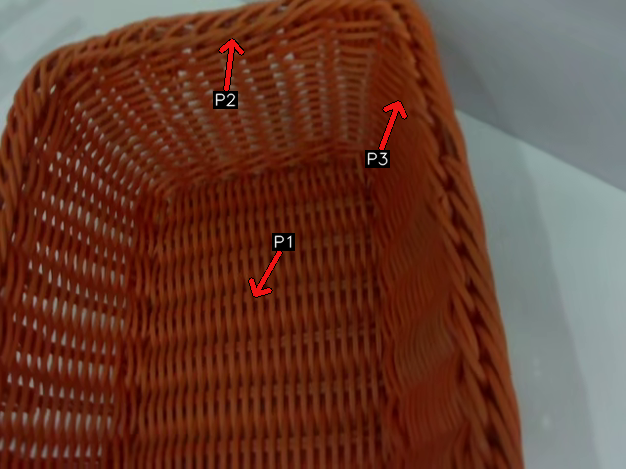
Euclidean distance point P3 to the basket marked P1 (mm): 130
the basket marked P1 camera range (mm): 329
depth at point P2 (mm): 287
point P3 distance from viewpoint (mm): 275
